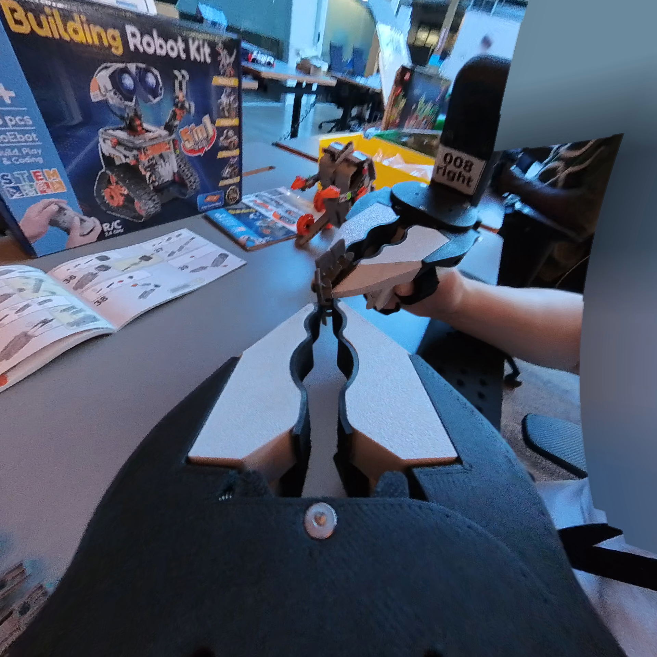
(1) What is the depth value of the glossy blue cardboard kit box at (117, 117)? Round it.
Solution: 31 cm
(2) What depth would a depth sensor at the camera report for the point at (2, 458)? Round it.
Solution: 19 cm
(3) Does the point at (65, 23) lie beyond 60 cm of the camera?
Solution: Nope
